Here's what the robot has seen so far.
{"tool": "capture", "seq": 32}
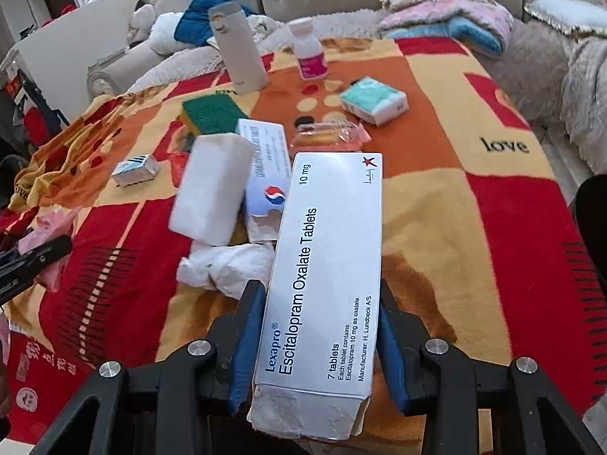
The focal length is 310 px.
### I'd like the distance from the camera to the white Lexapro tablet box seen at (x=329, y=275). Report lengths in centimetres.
10.9 cm

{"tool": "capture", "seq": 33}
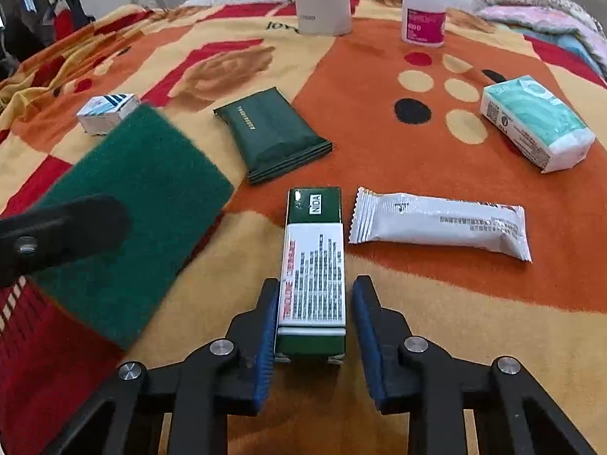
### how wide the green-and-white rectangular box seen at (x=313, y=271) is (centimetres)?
2.4 cm

